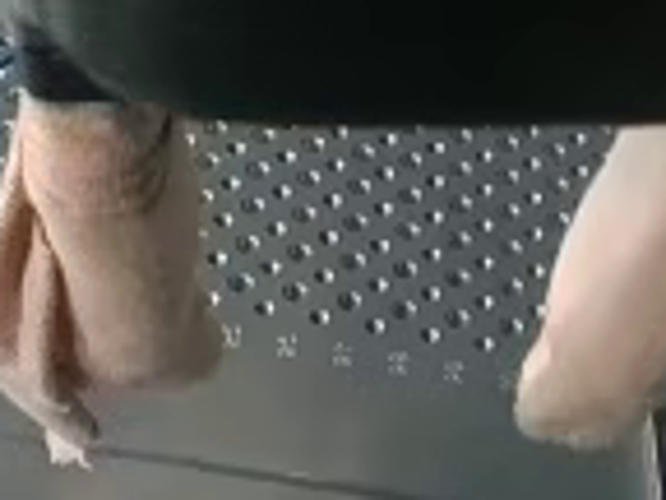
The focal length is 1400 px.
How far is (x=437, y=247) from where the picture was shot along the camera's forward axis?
0.53 meters

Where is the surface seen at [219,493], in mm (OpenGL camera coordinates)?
(-36, -77, -443)

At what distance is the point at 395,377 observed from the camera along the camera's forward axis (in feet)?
1.59

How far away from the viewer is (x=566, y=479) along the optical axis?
469mm

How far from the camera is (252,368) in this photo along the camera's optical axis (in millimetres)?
479

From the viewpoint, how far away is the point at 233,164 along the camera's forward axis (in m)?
0.55

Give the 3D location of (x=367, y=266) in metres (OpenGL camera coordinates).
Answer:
(0.013, -0.006, -0.519)

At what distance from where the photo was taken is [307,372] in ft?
1.58

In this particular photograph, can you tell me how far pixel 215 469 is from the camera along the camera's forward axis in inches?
17.72

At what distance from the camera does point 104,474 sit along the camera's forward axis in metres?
0.44

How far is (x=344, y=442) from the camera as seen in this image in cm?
46.4
